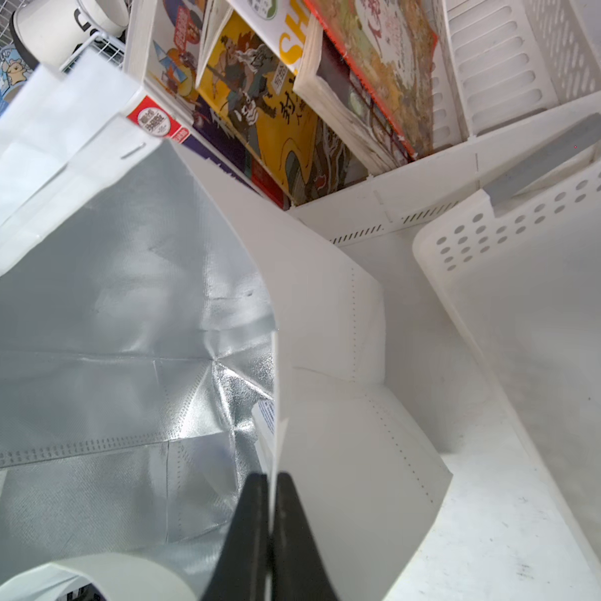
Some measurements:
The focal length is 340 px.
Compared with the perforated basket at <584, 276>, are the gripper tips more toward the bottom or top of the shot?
bottom
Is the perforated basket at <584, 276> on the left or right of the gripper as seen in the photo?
right
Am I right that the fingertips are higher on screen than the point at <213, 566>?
yes
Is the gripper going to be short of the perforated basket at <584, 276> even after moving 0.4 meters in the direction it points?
no
